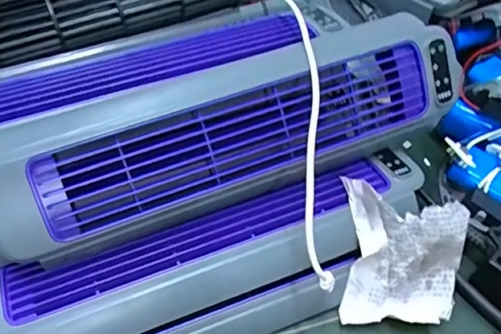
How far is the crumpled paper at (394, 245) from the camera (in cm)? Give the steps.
Opposite edges: (361, 179), (361, 324)
Real size: about 9.3 cm
Size in the image = 324 - 179 = 145 px
Focal length: about 510 px
Distance from the camera = focal length * real size / size in the image = 510 * 9.3 / 145 = 32.7 cm
